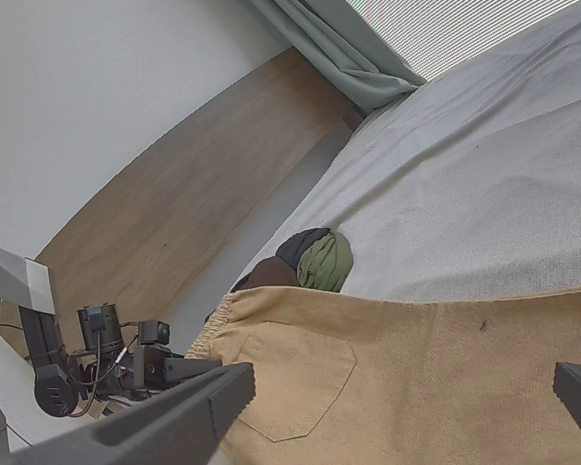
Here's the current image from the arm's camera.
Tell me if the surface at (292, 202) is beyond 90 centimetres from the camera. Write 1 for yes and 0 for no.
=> 1
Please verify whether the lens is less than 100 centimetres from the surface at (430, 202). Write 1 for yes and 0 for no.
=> 1
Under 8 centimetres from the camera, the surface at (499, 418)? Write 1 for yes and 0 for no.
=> 0
